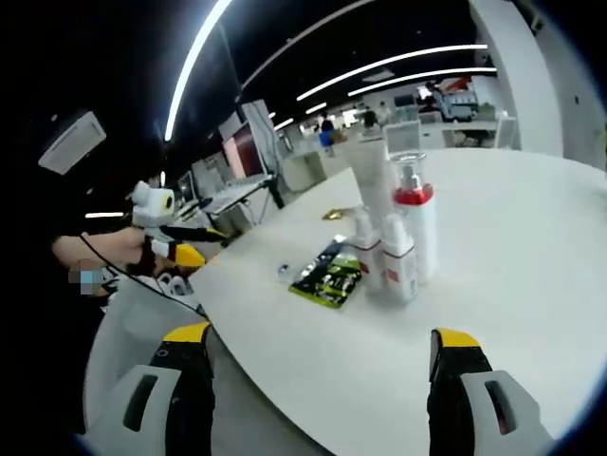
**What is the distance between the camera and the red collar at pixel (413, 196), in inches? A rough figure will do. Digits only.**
7

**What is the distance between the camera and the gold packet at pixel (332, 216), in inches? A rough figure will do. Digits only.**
21

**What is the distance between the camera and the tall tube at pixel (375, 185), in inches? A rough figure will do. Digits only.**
9

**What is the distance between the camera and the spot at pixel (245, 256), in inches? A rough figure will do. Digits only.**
20

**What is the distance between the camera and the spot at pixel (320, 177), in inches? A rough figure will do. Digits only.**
149

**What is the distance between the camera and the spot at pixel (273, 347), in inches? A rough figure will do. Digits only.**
9

